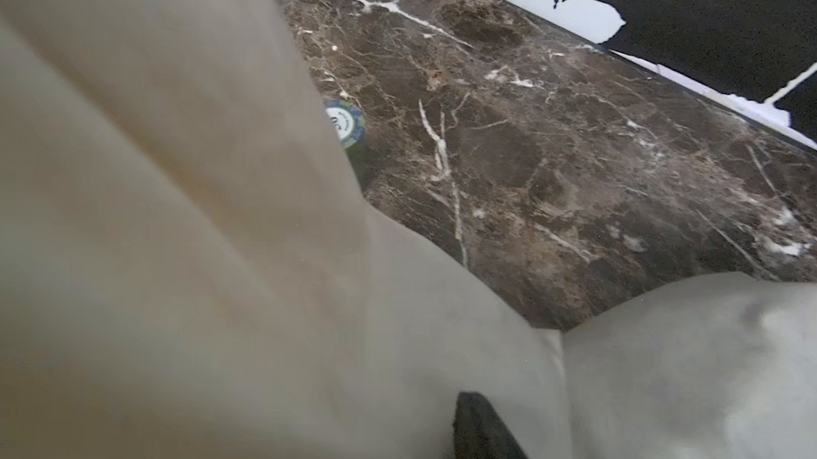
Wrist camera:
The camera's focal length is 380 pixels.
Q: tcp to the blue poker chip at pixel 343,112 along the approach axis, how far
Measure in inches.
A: 7.0
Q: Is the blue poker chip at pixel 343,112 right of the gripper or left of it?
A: left
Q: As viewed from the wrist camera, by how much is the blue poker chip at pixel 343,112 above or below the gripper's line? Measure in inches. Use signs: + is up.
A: 0.9
